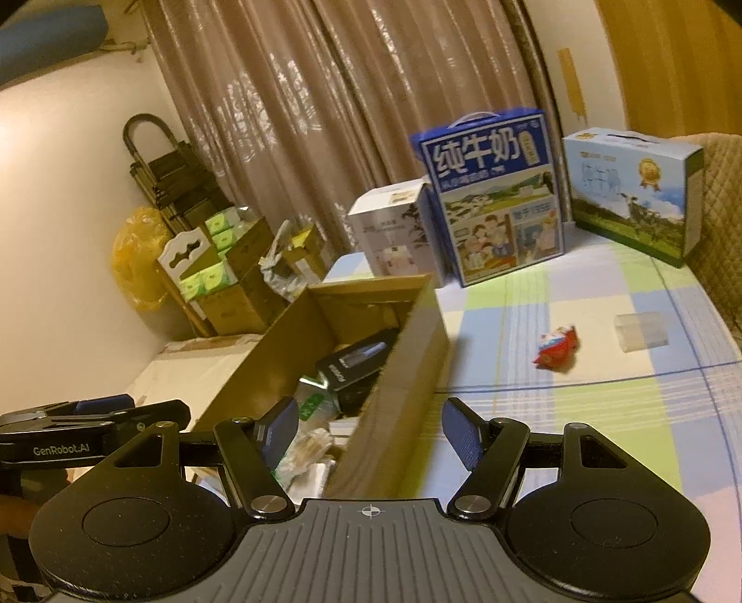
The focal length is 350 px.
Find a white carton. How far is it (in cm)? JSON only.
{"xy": [394, 227], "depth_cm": 59.8}
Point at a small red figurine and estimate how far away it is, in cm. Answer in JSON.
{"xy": [556, 347], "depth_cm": 39.2}
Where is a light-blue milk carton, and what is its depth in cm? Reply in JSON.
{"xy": [633, 185], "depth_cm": 44.7}
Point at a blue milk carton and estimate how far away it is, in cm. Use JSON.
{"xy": [495, 195], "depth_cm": 52.5}
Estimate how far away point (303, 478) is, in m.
0.361
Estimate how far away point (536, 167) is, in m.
0.494
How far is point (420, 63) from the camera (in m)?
1.193
